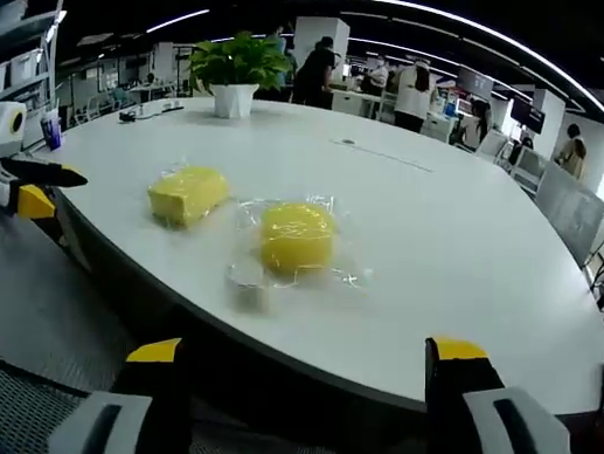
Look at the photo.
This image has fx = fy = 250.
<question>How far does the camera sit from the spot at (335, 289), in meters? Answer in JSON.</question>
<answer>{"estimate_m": 0.226}</answer>
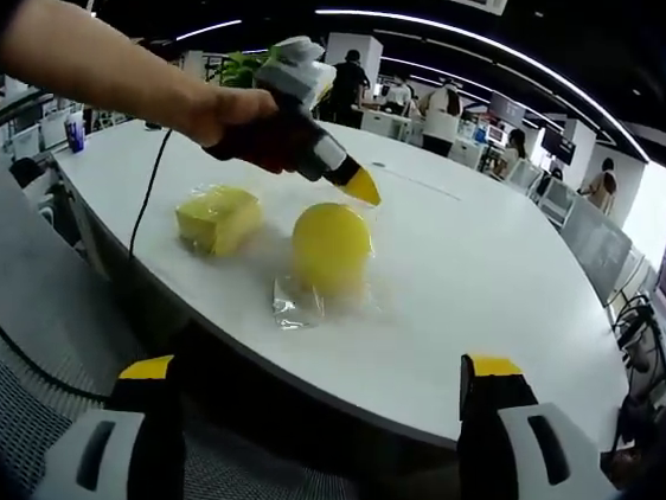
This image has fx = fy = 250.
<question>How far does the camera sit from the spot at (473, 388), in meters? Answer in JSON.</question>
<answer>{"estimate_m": 0.071}</answer>
